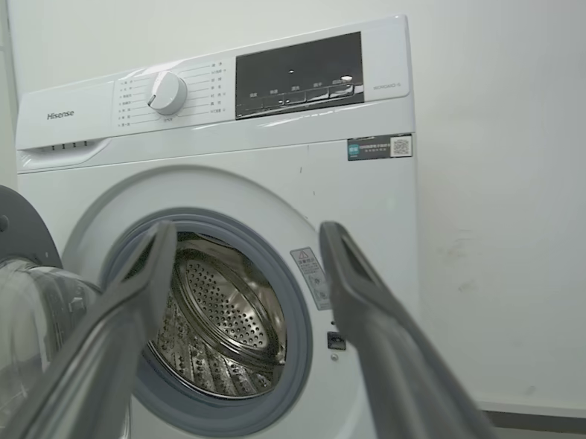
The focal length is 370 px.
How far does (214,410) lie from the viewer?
554 mm

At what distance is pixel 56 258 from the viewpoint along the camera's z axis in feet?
1.40

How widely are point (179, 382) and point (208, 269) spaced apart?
0.35 metres

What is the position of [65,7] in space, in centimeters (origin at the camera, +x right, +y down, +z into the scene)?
(-76.8, -72.3, 112.6)

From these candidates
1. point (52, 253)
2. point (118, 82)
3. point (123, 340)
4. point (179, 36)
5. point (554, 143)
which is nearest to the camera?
point (123, 340)

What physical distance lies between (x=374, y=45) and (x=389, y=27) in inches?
0.91

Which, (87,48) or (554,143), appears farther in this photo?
(87,48)

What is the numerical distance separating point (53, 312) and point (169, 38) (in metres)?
0.99

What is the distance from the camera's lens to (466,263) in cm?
98.1

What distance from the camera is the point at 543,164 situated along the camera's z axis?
0.91 m

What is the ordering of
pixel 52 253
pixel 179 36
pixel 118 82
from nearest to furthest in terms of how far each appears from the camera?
pixel 52 253, pixel 118 82, pixel 179 36

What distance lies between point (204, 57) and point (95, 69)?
35.06 inches

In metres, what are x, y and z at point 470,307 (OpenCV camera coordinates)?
(0.439, 0.221, 0.994)

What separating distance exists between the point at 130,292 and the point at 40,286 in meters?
0.31

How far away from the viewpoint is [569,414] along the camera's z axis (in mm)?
972

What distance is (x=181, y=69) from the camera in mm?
473

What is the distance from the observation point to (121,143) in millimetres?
496

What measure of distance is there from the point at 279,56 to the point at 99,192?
0.32m

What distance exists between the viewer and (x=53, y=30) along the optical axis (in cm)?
114.8

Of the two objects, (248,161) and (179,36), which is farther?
(179,36)

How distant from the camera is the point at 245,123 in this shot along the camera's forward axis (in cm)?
45.3

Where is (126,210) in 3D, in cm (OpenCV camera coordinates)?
(-25.1, -1.3, 52.7)

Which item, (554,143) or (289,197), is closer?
(289,197)
